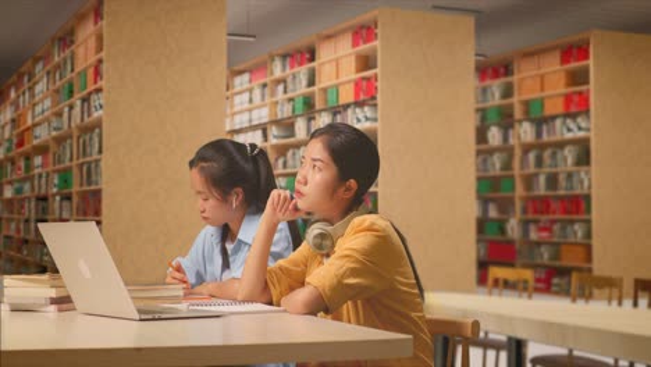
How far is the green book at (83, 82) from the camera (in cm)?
869.5
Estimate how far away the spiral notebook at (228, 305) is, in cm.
234.0
